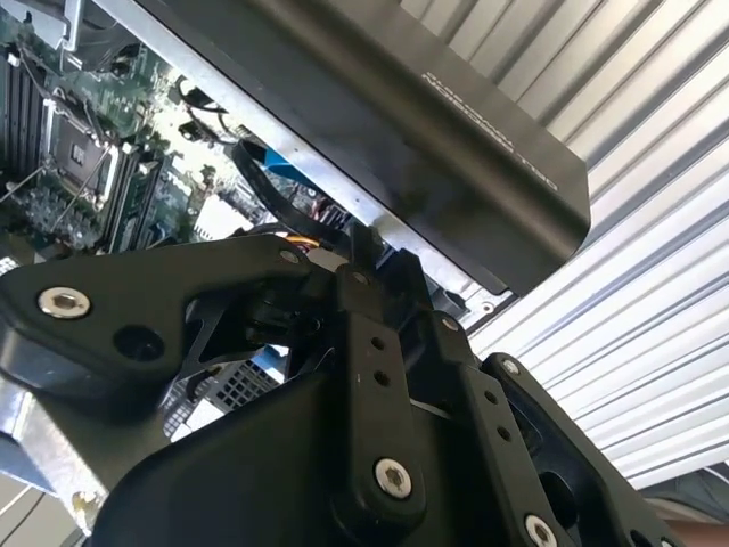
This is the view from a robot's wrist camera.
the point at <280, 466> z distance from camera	6.5 cm.
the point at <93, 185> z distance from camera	43.3 cm.
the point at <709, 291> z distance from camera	30.4 cm.
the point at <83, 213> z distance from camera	45.9 cm.
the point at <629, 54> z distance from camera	25.6 cm.
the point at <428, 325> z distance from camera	11.6 cm.
